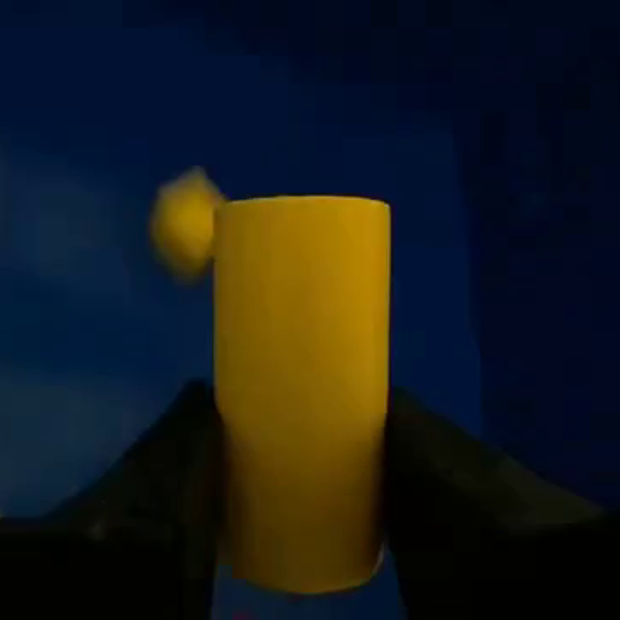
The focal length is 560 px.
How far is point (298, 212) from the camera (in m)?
0.086
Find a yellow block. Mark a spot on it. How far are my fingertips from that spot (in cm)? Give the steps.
Where the fingertips would meet: pixel (293, 406), depth ≈ 10.9 cm
Yellow block: pixel (298, 388), depth ≈ 8.9 cm
Ahead = object depth - fingertip depth = 8.9 - 10.9 = -2.0 cm
Right of the fingertips ≈ -0.1 cm
Down from the fingertips ≈ -0.6 cm
Total distance = √(ahead² + right² + down²) = √((-2.0)² + (-0.1)² + (-0.6)²) = 2.1 cm
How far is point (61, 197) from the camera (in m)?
0.293
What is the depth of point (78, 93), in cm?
32.0
